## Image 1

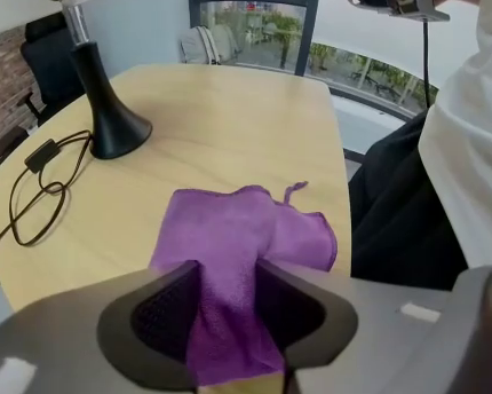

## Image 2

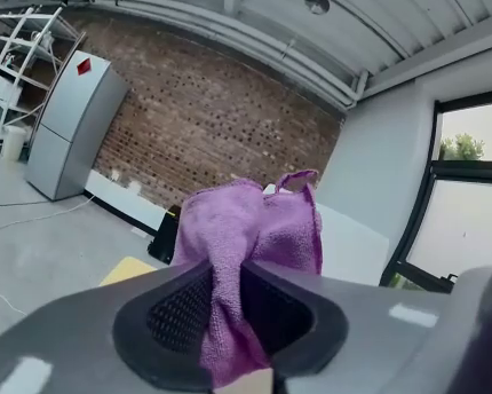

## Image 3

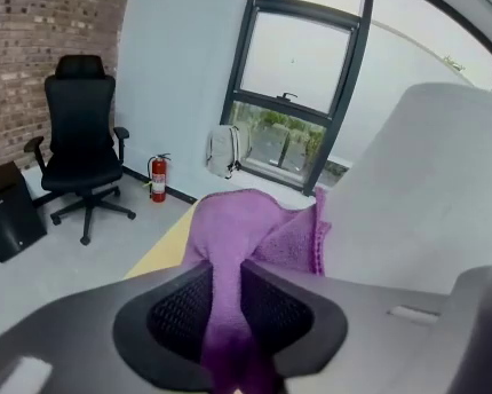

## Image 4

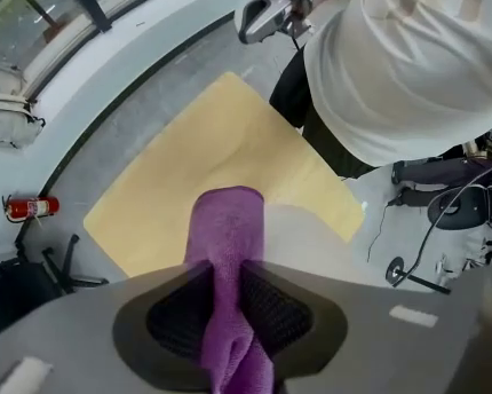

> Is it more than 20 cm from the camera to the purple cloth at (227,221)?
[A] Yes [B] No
[B] No
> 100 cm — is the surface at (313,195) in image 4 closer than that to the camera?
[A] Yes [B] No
[A] Yes
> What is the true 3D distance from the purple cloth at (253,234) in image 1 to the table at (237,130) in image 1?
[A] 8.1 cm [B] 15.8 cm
[B] 15.8 cm
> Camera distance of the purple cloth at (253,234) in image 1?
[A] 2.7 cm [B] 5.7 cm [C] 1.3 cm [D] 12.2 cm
[D] 12.2 cm
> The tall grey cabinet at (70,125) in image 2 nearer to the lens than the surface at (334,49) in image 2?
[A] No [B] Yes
[B] Yes
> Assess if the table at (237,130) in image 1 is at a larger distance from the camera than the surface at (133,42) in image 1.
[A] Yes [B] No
[B] No
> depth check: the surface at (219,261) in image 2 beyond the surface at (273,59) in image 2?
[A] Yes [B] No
[B] No
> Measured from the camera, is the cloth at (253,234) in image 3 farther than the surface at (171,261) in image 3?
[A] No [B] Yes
[A] No
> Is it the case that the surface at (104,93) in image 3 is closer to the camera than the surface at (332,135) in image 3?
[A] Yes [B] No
[A] Yes
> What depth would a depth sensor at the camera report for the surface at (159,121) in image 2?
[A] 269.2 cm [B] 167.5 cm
[B] 167.5 cm
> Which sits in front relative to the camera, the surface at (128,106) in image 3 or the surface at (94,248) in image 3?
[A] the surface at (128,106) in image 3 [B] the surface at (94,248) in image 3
[B] the surface at (94,248) in image 3
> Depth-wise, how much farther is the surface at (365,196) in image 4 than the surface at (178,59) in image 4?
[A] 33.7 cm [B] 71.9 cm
[A] 33.7 cm
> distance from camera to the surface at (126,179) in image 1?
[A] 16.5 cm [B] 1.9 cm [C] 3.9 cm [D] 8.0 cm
[A] 16.5 cm
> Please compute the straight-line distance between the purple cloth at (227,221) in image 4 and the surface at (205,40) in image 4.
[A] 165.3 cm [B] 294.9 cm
[A] 165.3 cm
